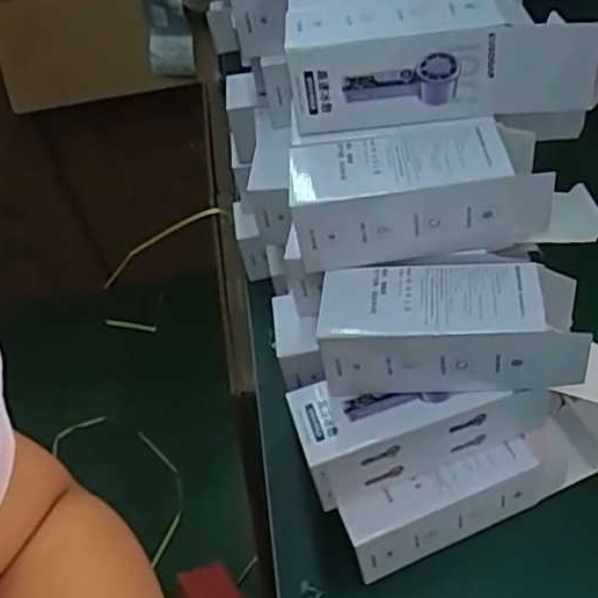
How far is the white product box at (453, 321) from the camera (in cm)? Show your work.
Edge pixels: (319, 345), (592, 335)
True size ≈ 21.1 cm
Size in pixels = sqrt((592 - 319)^2 + (345 - 335)^2) = 273 px
Focal length ≈ 710 px
Depth = focal length * true size / size in pixels = 710 * 21.1 / 273 = 54.9 cm
